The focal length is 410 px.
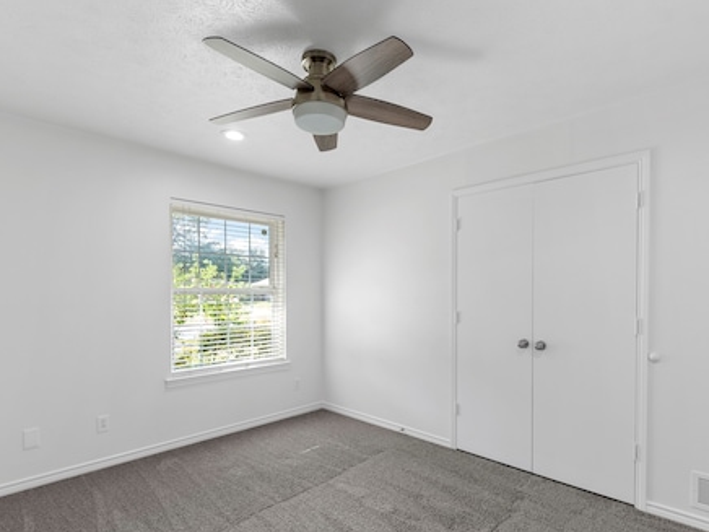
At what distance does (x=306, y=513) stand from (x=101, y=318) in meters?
2.09

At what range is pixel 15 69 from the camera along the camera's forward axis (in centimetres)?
229

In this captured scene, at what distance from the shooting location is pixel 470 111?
2.71m

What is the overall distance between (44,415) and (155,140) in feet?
7.00

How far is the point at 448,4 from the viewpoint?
1721mm

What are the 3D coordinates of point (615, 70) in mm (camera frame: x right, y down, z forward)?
(1413, -1049, 2204)

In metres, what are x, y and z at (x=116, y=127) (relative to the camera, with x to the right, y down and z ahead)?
(-1.71, -0.99, 3.08)

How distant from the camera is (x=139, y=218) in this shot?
3425 mm

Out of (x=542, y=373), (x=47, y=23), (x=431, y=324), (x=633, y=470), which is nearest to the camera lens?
(x=47, y=23)

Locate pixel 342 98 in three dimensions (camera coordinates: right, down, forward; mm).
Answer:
(-53, -796, 2000)

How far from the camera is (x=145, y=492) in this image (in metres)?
2.76

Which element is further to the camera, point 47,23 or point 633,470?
point 633,470

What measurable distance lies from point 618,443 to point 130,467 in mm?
3425

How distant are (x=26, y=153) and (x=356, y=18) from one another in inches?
98.7

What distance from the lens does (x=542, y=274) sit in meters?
2.90

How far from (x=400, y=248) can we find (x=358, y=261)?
0.58 m

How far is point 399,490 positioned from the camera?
106 inches

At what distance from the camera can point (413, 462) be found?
3.13 metres

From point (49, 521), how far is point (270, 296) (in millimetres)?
2399

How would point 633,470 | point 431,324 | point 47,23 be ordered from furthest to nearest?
point 431,324, point 633,470, point 47,23

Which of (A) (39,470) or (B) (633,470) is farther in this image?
(A) (39,470)

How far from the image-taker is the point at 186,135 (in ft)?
10.5

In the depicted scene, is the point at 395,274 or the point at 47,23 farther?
the point at 395,274
